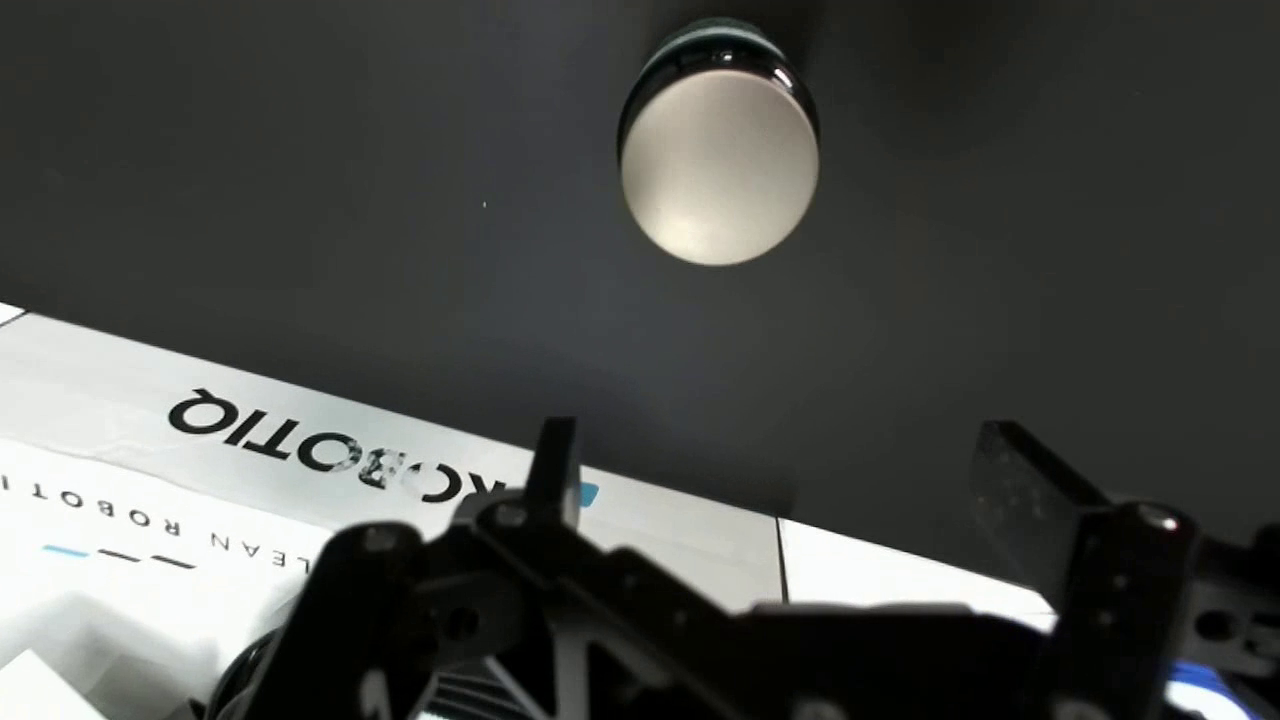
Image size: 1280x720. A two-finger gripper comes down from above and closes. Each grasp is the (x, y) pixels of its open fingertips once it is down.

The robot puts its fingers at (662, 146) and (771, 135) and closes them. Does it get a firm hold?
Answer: No

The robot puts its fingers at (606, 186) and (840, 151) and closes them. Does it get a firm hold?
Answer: Yes

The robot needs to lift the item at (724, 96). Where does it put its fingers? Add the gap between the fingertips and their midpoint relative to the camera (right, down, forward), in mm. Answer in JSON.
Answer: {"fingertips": [[595, 150], [842, 131]], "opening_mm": 76, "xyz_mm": [23, -69, 226]}

